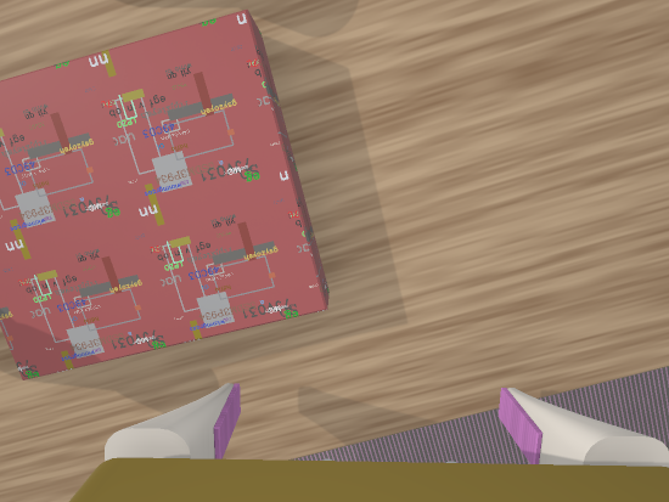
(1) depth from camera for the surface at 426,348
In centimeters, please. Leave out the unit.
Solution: 17
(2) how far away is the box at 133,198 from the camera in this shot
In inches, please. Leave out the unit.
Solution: 5
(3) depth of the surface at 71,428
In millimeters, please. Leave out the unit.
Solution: 183
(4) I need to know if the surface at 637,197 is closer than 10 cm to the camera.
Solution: no
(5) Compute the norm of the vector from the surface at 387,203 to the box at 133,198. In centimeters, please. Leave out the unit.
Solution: 10
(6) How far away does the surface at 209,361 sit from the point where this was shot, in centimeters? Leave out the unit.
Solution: 17
